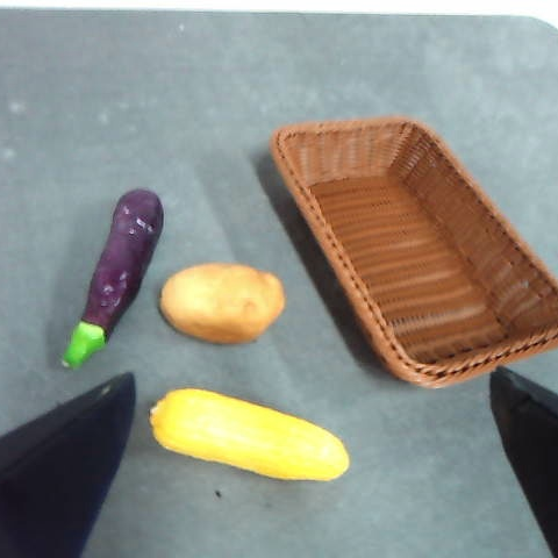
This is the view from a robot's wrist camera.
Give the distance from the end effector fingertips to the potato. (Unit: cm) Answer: Roughly 25.9 cm.
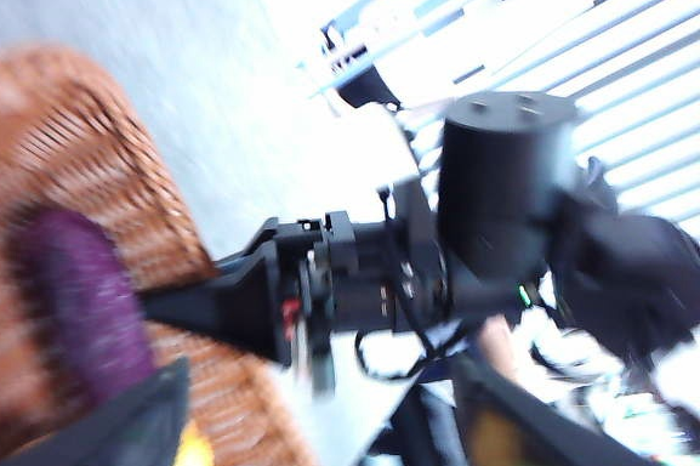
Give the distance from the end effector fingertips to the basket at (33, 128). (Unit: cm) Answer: Roughly 20.3 cm.
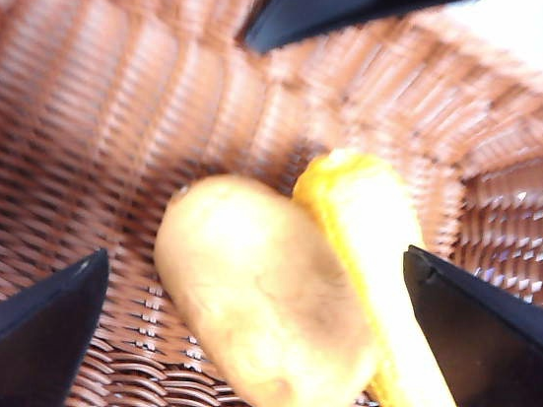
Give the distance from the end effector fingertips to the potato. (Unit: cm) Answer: Roughly 2.4 cm.
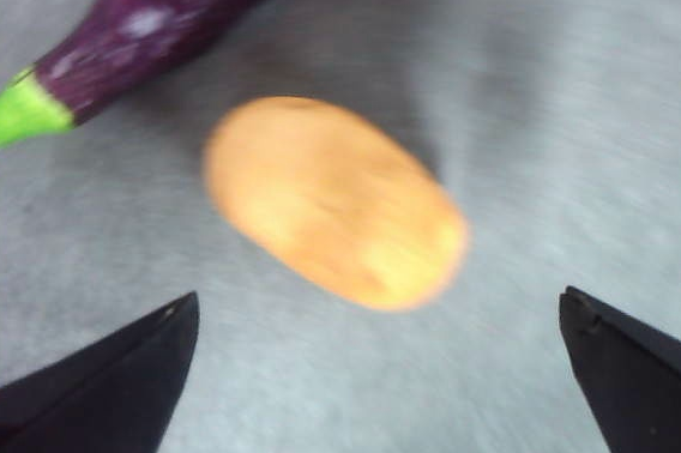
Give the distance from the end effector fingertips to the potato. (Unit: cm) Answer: Roughly 5.2 cm.
